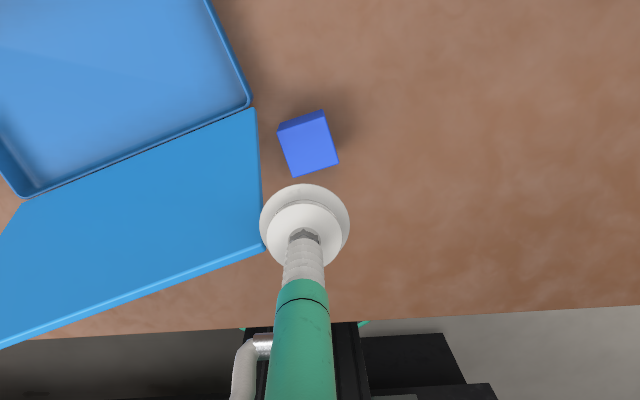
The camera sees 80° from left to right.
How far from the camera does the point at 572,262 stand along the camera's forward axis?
47.3cm

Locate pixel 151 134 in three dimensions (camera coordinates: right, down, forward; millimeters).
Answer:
(-174, -68, 396)

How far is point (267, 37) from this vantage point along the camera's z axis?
0.368 metres

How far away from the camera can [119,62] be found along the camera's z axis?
36.9 centimetres

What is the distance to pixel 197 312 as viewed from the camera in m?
0.482

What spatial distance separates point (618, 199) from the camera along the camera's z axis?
444mm

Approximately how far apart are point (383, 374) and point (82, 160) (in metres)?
1.183

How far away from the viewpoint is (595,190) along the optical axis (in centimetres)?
43.8

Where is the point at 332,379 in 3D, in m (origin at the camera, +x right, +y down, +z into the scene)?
(0.003, 0.045, 0.096)

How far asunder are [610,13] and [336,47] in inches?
10.49

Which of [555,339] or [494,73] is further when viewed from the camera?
[555,339]

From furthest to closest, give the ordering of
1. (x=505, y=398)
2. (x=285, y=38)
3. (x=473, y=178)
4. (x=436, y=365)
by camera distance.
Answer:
(x=505, y=398)
(x=436, y=365)
(x=473, y=178)
(x=285, y=38)

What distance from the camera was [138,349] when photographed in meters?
1.474

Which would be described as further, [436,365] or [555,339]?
[555,339]

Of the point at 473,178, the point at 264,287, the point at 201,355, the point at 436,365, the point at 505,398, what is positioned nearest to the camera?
the point at 473,178

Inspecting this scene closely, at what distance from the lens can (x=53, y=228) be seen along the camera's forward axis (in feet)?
1.075

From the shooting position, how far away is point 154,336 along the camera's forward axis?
4.769 ft

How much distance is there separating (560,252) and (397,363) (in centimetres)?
100.3

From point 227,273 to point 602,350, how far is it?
174.1 centimetres

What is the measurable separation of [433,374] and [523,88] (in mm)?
1143

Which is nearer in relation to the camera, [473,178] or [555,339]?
[473,178]

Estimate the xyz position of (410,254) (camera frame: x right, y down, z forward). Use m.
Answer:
(0.109, 0.066, 0.461)

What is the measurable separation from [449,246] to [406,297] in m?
0.085
